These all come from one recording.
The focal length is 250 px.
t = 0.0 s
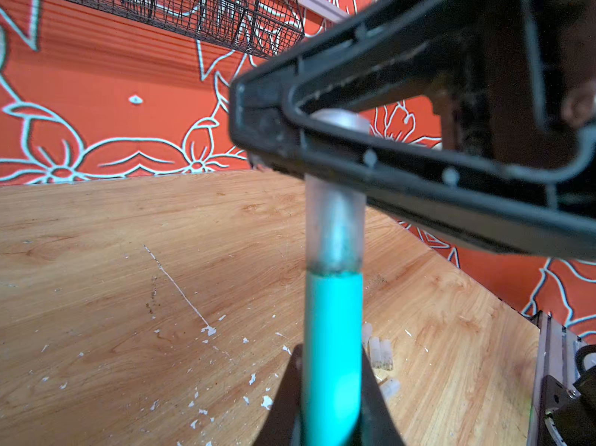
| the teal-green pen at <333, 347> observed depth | 5.8 centimetres |
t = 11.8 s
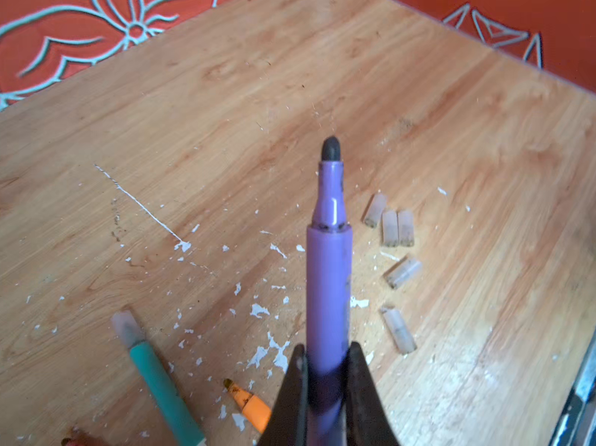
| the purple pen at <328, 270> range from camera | 7.7 centimetres |
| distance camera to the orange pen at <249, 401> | 20.9 centimetres |
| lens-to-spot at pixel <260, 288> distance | 25.8 centimetres |
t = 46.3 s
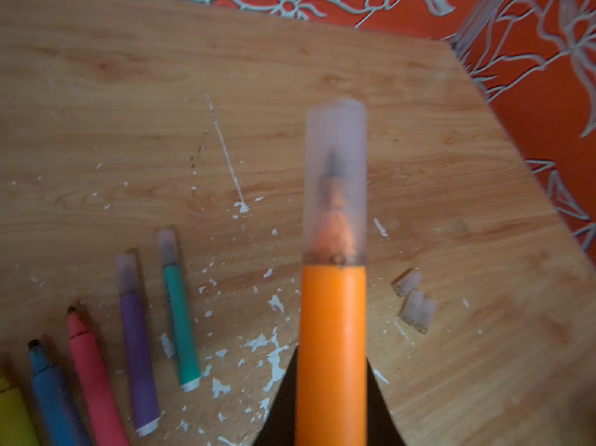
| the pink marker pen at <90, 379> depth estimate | 20.7 centimetres |
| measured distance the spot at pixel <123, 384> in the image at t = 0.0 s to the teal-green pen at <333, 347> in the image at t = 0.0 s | 30.1 centimetres |
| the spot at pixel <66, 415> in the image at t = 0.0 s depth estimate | 24.4 centimetres |
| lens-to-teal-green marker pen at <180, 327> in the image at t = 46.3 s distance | 22.8 centimetres |
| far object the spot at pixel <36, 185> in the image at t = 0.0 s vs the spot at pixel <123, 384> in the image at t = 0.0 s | the spot at pixel <36, 185> in the image at t = 0.0 s |
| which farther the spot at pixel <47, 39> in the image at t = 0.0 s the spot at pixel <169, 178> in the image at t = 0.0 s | the spot at pixel <169, 178> in the image at t = 0.0 s |
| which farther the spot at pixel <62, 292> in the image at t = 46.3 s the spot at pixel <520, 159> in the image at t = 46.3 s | the spot at pixel <520, 159> in the image at t = 46.3 s |
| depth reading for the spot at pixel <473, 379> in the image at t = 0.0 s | 35.9 centimetres |
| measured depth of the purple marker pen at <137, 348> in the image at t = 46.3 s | 21.9 centimetres |
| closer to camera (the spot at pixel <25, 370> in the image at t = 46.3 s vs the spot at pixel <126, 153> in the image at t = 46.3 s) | the spot at pixel <25, 370> in the image at t = 46.3 s |
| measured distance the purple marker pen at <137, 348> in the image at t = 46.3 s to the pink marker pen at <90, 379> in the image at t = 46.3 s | 3.2 centimetres |
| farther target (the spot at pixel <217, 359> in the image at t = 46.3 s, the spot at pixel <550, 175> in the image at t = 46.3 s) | the spot at pixel <550, 175> in the image at t = 46.3 s |
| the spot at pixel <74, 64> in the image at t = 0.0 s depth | 42.2 centimetres |
